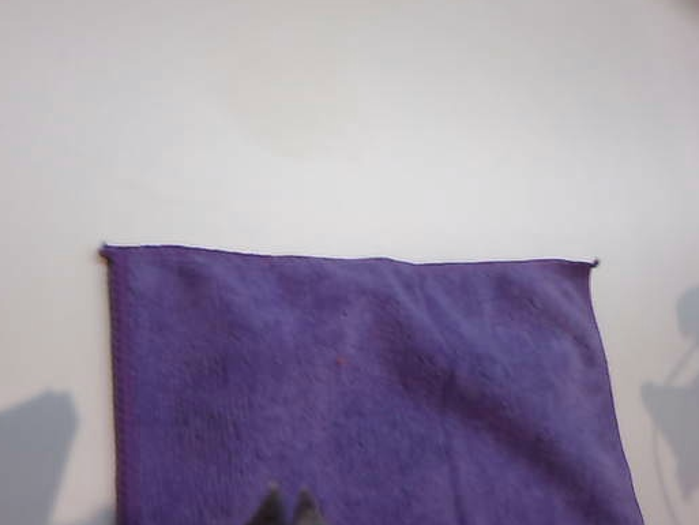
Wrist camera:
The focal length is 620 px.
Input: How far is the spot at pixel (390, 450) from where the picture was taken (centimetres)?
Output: 26.2
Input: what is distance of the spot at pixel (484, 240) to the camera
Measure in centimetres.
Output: 33.8
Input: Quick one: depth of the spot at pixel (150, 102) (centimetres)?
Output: 23.5
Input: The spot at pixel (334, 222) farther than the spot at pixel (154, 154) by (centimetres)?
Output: 4.5
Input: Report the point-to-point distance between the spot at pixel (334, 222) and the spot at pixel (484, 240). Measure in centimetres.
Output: 10.2
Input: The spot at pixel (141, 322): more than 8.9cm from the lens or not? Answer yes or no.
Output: yes
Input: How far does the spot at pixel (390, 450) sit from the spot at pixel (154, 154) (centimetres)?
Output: 15.3
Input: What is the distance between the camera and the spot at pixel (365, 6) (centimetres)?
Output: 32.2
